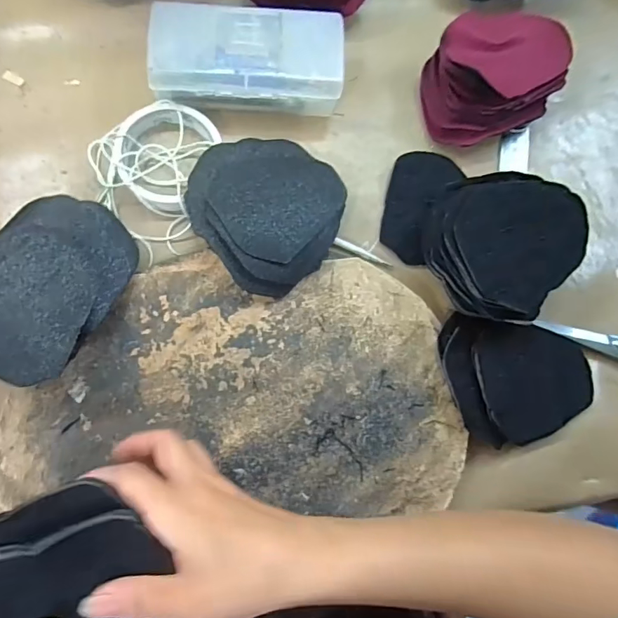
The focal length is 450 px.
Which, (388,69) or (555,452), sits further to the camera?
(388,69)

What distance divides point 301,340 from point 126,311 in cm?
14.1

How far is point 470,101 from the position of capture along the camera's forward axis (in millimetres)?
421

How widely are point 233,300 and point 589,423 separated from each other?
0.308 m

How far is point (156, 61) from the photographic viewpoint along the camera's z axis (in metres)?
0.364

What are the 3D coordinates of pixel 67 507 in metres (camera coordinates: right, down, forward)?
(-0.137, 0.113, 0.232)

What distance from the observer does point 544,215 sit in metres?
0.373

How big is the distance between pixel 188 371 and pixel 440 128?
30.8 centimetres

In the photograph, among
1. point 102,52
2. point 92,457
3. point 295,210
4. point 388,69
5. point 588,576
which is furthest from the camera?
point 388,69

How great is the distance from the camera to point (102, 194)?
1.227ft

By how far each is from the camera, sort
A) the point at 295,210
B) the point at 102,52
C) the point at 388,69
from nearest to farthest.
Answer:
the point at 295,210, the point at 102,52, the point at 388,69

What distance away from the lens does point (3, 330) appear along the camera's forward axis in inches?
11.25

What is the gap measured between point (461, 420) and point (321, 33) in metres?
0.334

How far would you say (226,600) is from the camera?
0.212 metres

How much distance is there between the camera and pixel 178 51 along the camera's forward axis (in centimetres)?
36.9

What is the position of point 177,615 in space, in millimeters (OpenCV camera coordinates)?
(-67, 155, 207)

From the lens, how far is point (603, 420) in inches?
15.54

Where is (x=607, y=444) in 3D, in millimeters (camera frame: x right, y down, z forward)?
(241, 113, 391)

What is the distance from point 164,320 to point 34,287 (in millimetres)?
95

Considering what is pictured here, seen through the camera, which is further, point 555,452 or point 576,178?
point 576,178

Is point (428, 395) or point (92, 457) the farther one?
point (428, 395)

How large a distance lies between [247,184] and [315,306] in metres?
0.111

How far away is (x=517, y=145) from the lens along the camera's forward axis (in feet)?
1.475
